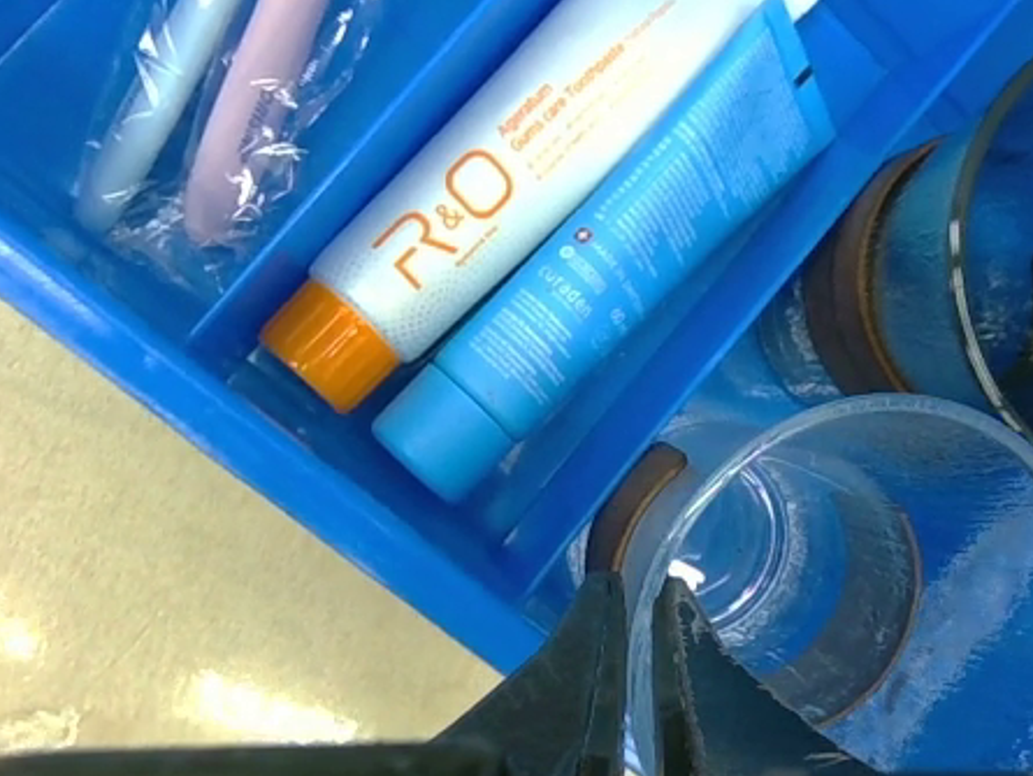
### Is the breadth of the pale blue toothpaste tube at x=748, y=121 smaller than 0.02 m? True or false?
False

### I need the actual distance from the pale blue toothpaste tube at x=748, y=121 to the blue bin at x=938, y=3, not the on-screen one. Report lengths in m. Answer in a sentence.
Measured point to point, the pale blue toothpaste tube at x=748, y=121 and the blue bin at x=938, y=3 are 0.054 m apart.

